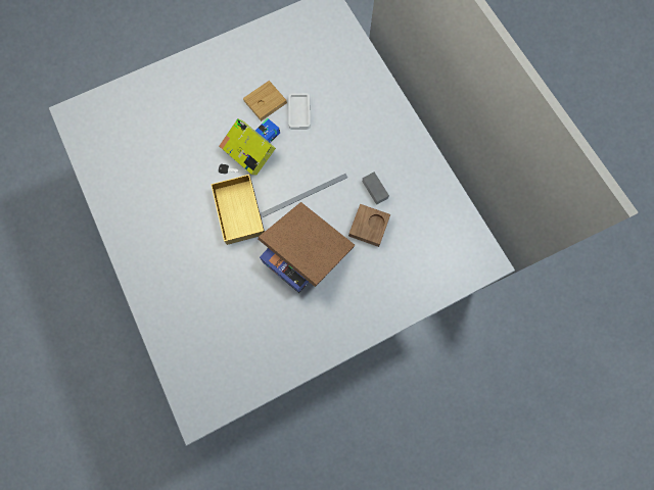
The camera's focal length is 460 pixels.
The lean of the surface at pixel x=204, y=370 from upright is 90°.
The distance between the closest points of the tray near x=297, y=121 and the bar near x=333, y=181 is 15.5 cm.
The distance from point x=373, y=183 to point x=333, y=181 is 10.1 cm.
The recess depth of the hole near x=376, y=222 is 1.2 cm.
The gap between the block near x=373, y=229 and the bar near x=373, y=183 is 2.0 cm.
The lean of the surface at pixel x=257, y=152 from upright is 65°.
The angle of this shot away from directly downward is 15°.
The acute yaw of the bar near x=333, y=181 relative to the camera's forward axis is 63°.
